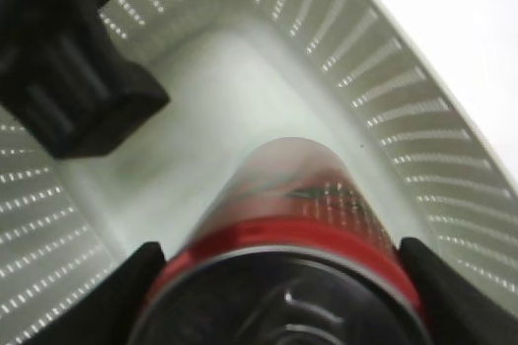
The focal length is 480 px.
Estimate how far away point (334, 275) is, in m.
0.080
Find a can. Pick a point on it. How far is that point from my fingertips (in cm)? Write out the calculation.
Where the fingertips would meet: at (281, 280), depth ≈ 12.1 cm
Can: at (280, 325), depth ≈ 8.0 cm
Forward = object depth - fingertip depth = 8.0 - 12.1 = -4.1 cm
Right of the fingertips ≈ 0.0 cm
Down from the fingertips ≈ -0.1 cm
Total distance = sqrt(forward^2 + right^2 + down^2) = sqrt((-4.1)^2 + 0.0^2 + (-0.1)^2) = 4.1 cm
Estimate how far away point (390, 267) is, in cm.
8.8
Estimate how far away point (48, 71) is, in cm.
7.1
